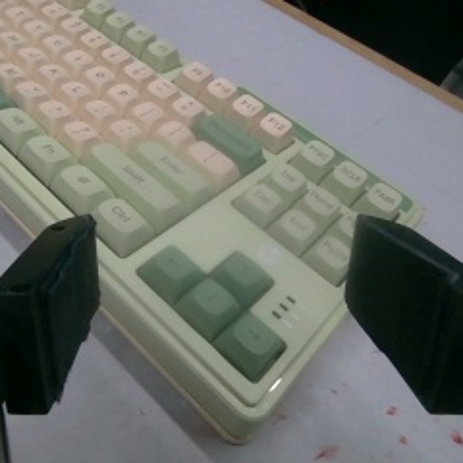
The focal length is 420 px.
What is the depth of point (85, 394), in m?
0.143
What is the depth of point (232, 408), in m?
0.133
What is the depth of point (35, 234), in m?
0.174
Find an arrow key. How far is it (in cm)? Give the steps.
Location: (213, 294)
Edges: (190, 326), (226, 290)
Apparent size = sqrt((226 - 190)^2 + (326 - 290)^2) = 51 px
Physical size ≈ 1.8 cm
Distance from the camera = focal length * physical size / apparent size = 420 * 1.8 / 51 = 14.8 cm
